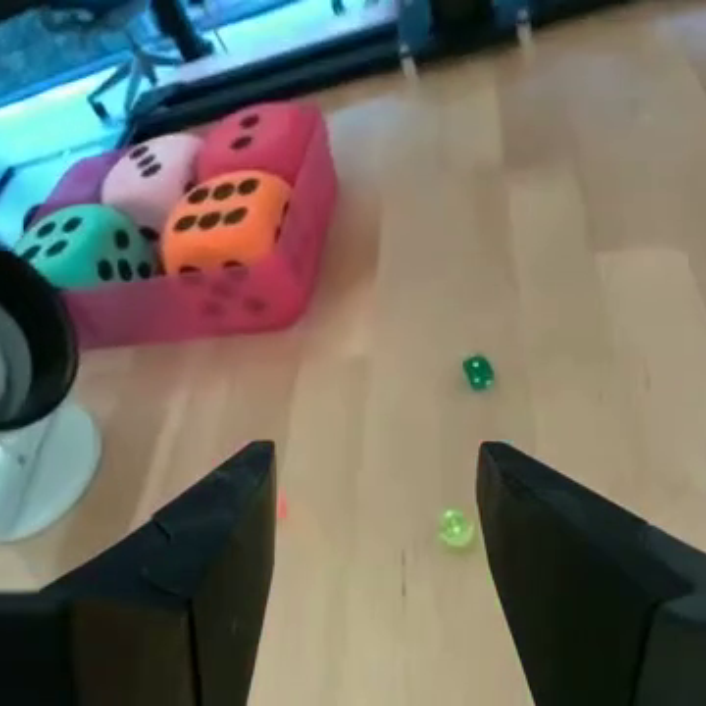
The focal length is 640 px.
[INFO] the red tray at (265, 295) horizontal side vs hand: left
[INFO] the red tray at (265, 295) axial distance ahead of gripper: 0.322 m
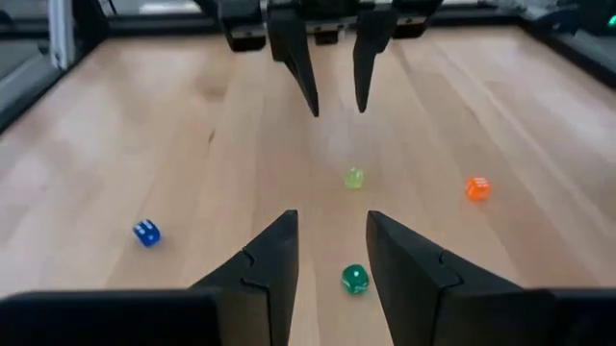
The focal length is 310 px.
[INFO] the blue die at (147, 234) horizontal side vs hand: left
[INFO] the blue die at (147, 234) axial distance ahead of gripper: 0.103 m
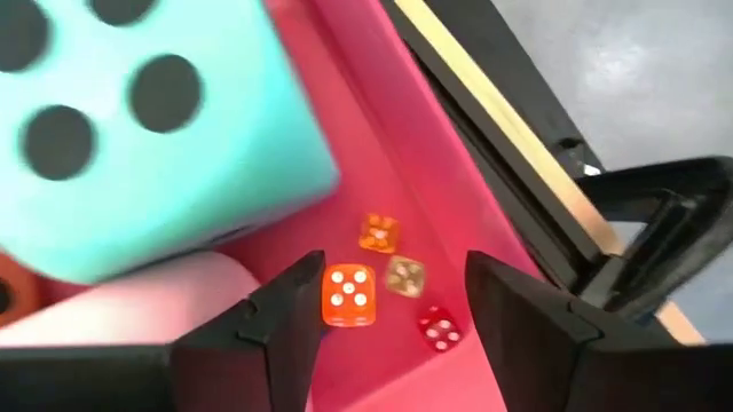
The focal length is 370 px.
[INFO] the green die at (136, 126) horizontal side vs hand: left
